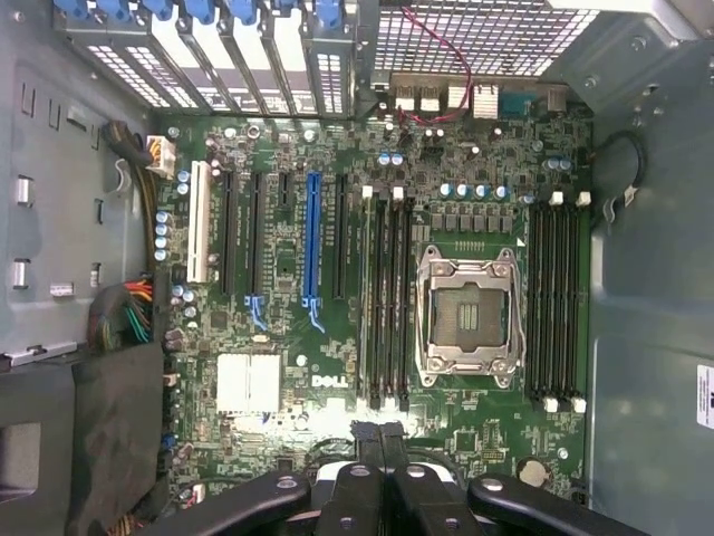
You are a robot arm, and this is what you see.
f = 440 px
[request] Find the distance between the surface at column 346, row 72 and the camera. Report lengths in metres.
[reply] 0.250
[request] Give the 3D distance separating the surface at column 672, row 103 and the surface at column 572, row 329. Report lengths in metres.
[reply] 0.160
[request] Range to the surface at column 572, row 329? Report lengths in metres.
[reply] 0.324
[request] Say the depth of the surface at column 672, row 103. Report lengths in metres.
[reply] 0.246
